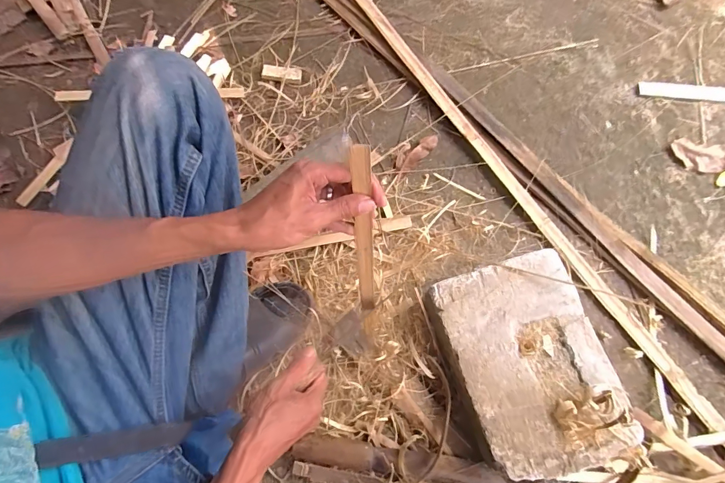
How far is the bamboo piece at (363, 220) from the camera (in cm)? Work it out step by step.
Opposite edges: (358, 143), (368, 310)
Real span ≈ 18.7 cm
Apparent span = √((368 − 358)² + (310 − 143)²) = 167 px
Focal length ≈ 390 px
Depth = focal length × real span / apparent span = 390 × 18.7 / 167 = 43.7 cm
